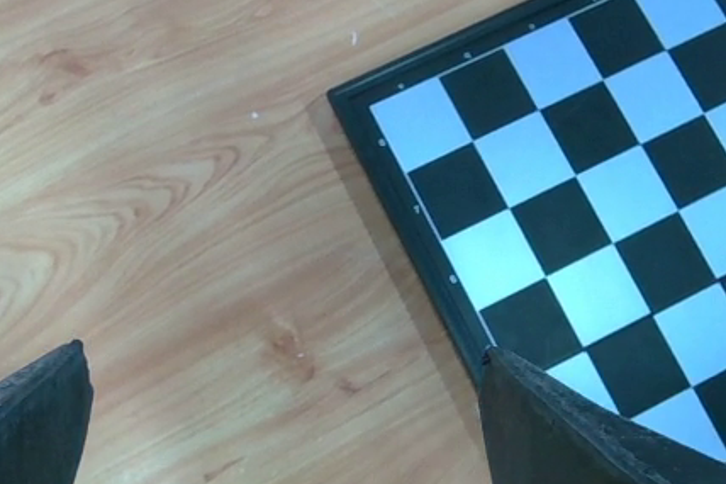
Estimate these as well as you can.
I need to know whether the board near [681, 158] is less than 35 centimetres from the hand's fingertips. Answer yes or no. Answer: yes
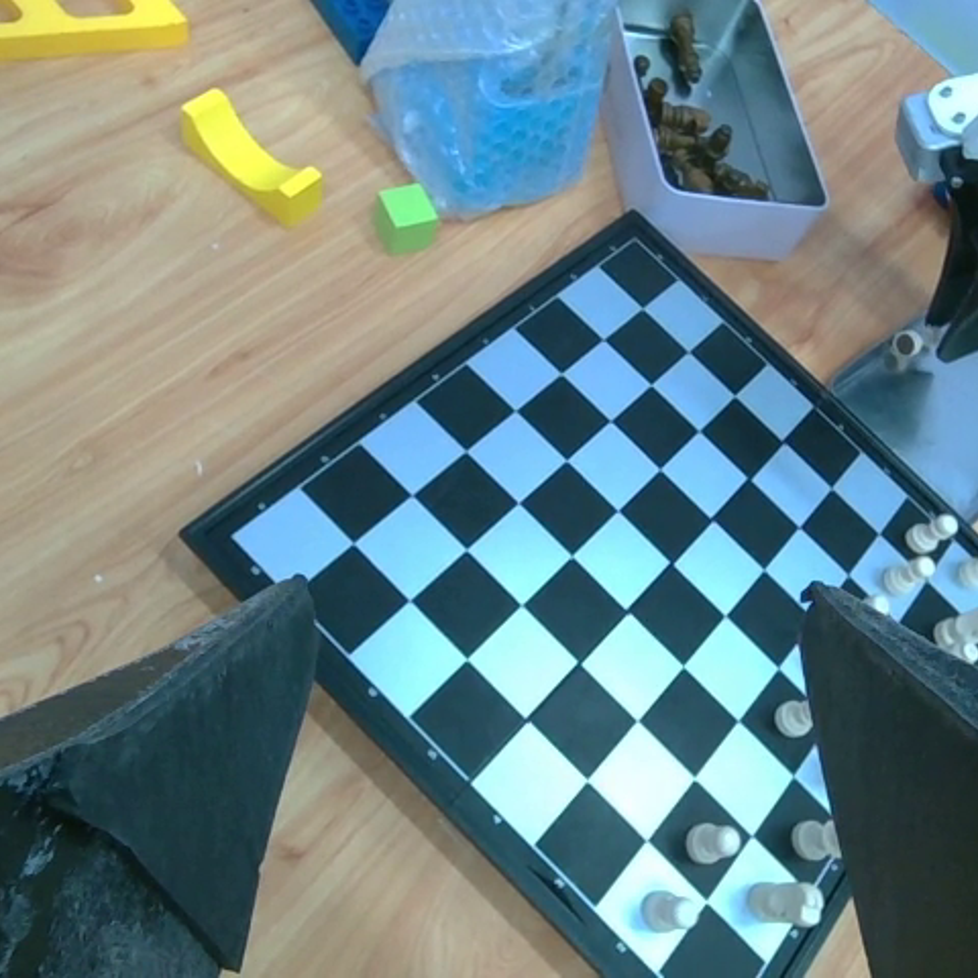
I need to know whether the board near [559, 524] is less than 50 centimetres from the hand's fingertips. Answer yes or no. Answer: yes
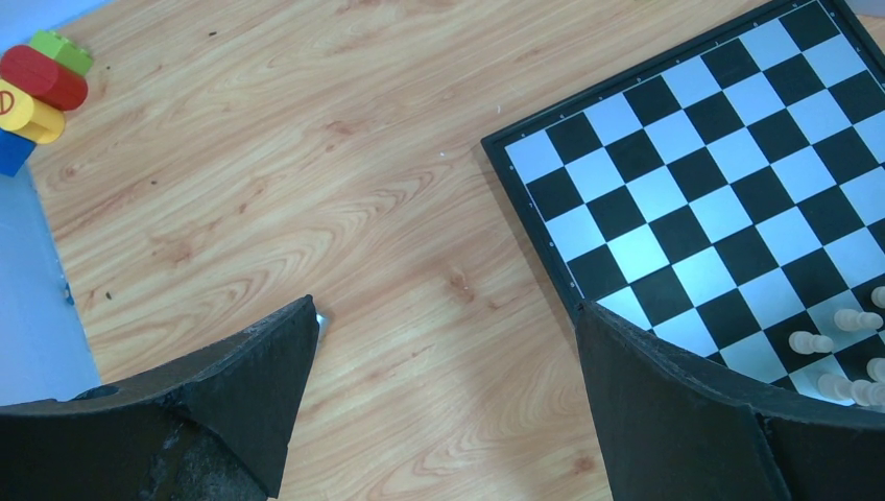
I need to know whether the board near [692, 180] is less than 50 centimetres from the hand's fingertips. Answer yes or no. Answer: yes
